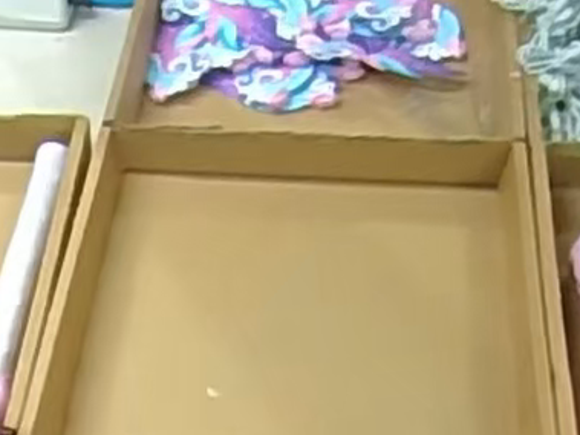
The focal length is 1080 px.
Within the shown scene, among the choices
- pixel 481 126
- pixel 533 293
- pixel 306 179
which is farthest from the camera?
pixel 481 126

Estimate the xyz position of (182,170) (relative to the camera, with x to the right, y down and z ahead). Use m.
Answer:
(-0.094, -0.041, 0.940)

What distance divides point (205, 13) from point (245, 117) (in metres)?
0.17

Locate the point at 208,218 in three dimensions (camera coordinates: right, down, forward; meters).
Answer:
(-0.069, 0.001, 0.915)

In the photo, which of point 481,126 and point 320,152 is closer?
point 320,152

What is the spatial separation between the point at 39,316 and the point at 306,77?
0.39 m

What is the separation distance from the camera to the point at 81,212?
0.90 meters

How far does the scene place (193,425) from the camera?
0.82 metres

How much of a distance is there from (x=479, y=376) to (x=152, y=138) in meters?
0.35

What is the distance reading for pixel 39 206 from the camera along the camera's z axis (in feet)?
3.05

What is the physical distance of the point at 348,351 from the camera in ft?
2.80

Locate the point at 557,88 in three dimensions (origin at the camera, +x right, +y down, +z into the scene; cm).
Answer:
(24.4, -11.8, 101.8)

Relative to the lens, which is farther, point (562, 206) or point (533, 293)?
point (562, 206)

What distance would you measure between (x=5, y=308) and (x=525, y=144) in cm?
46.5

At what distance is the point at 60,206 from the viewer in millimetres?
912

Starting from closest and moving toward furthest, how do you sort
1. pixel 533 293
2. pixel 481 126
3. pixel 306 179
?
pixel 533 293 → pixel 306 179 → pixel 481 126

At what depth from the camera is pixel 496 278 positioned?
90.8 centimetres

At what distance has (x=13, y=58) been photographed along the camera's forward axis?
1.14 metres

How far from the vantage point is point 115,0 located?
1.17m

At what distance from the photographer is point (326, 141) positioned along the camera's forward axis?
954mm

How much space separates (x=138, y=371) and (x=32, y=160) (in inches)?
9.98

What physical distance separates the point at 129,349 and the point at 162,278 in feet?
0.22

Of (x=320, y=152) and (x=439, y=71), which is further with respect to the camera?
(x=439, y=71)
